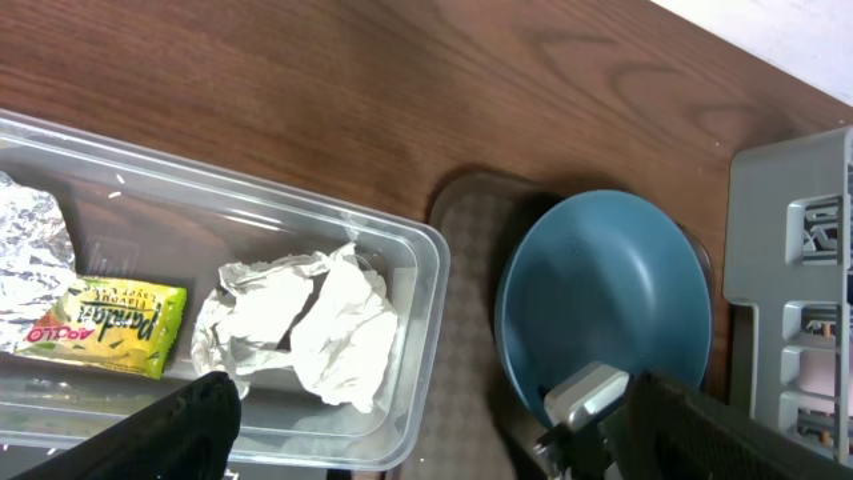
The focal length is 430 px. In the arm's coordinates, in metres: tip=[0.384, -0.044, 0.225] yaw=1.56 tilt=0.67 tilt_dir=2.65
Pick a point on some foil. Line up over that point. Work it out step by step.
Foil: pixel (36, 251)
Where the gripper would land: (320, 328)
Error right in the picture ~ -0.160 m
Error up in the picture ~ 0.044 m
Picture right, in the arm's axes = (cos(yaw), sin(yaw)) = (cos(1.56), sin(1.56)) = (0.011, 1.000)
Picture up, in the arm's axes = (-sin(yaw), cos(yaw)) = (-1.000, 0.011)
Move = error right * picture right + error up * picture up = -0.160 * (0.011, 1.000) + 0.044 * (-1.000, 0.011) = (-0.046, -0.160) m
New position = tip + move = (0.384, -0.044) + (-0.046, -0.160) = (0.338, -0.204) m
Length of the move = sqrt((-0.046)**2 + (-0.160)**2) = 0.166 m
Lined up before moving (within 0.02 m)? 0.166 >= 0.02, so no
